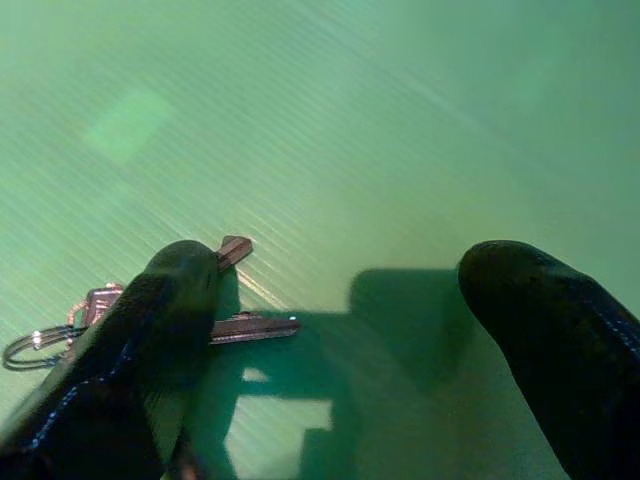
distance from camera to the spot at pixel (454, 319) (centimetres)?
The depth is 11.1 cm.
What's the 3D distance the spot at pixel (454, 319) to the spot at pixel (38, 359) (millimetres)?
Roughly 111 mm.
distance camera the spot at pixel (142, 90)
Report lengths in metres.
Estimated at 0.130 m.
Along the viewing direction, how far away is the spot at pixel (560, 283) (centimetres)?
I'd estimate 7.0 cm.
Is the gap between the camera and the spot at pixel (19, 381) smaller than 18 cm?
yep
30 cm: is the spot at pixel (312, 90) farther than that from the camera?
nope
